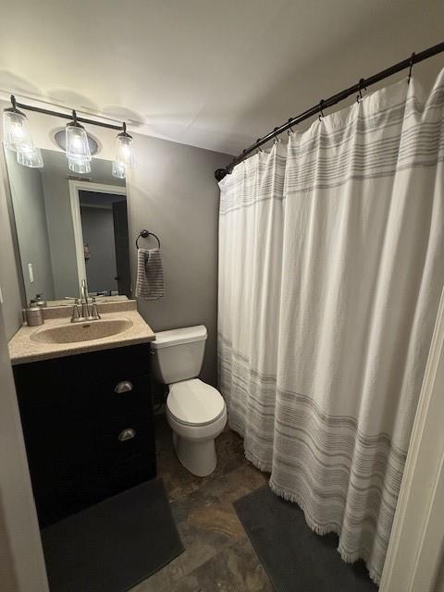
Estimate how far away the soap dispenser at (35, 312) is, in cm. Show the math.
Endpoints: (34, 301), (34, 326)
Real size ≈ 15.4 cm
Apparent size = 326 - 301 = 25 px
Focal length ≈ 230 px
Distance from the camera = focal length · real size / apparent size = 230 · 15.4 / 25 = 141.7 cm
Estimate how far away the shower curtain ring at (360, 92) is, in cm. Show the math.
Endpoints: (361, 78), (358, 102)
Real size ≈ 9.1 cm
Apparent size = √((361 - 358)² + (102 - 78)²) = 24 px
Distance from the camera = focal length · real size / apparent size = 230 · 9.1 / 24 = 87.2 cm
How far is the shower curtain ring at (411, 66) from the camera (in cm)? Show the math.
Endpoints: (412, 53), (410, 82)
Real size ≈ 9.6 cm
Apparent size = √((412 - 410)² + (82 - 53)²) = 29 px
Distance from the camera = focal length · real size / apparent size = 230 · 9.6 / 29 = 76.1 cm
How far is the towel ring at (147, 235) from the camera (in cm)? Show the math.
Endpoints: (135, 241), (160, 241)
Real size ≈ 17.9 cm
Apparent size = 160 - 135 = 25 px
Distance from the camera = focal length · real size / apparent size = 230 · 17.9 / 25 = 164.7 cm
